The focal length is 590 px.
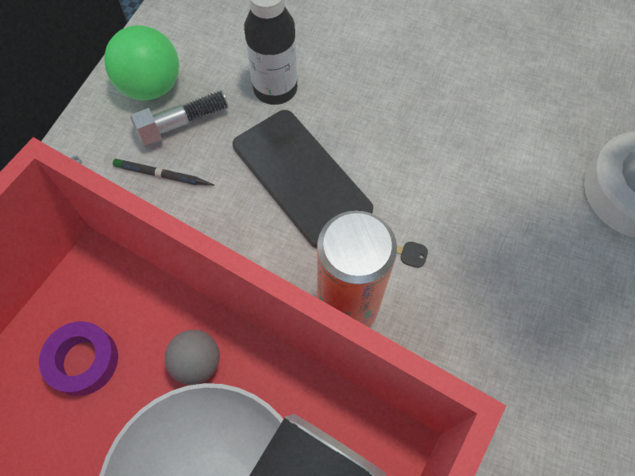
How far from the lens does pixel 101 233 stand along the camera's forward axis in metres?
0.535

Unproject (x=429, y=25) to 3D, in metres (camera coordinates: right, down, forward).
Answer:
(0.122, -0.231, 0.644)

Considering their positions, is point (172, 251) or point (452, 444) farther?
point (172, 251)

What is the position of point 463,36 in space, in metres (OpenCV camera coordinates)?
(0.157, -0.217, 0.638)

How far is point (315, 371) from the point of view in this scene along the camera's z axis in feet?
1.594

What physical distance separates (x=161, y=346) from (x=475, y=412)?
26.3 centimetres

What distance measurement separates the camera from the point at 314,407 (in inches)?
18.67

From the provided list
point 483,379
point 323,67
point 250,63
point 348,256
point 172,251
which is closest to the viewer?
point 348,256

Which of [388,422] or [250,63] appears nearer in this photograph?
[388,422]

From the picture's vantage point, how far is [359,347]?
0.382 meters

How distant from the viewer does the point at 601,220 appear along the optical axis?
0.547 metres

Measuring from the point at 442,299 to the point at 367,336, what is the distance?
15.7cm

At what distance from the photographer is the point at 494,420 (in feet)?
1.174

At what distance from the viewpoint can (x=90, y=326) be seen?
0.482m

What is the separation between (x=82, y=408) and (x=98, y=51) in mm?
913

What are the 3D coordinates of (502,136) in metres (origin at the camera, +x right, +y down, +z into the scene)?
(0.183, -0.100, 0.585)

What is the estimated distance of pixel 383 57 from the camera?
0.626m

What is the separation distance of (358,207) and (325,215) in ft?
0.104

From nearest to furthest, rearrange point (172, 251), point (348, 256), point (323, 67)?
point (348, 256) < point (172, 251) < point (323, 67)

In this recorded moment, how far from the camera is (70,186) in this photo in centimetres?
44.7

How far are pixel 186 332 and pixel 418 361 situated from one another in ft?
0.619

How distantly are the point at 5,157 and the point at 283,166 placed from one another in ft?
2.354

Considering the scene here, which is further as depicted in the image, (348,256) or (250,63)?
(250,63)
